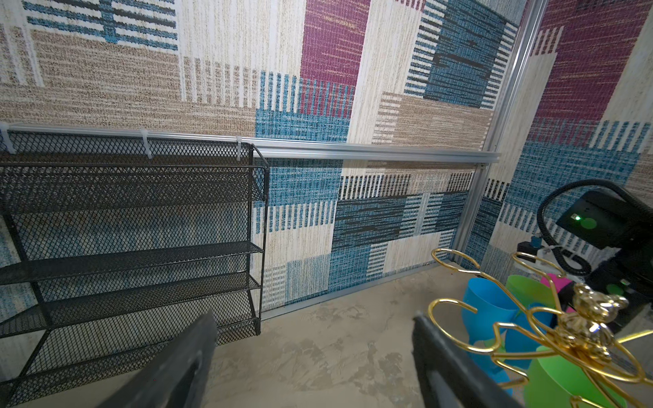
Of pixel (337, 74) and pixel (479, 76), the lower depth value goes to pixel (337, 74).
Of pixel (304, 366) and pixel (111, 257), the lower depth value goes to pixel (111, 257).
Of pixel (421, 342) and pixel (320, 50), the lower depth value goes to pixel (421, 342).
Pixel (180, 227) is at a depth of 44.0 centimetres.
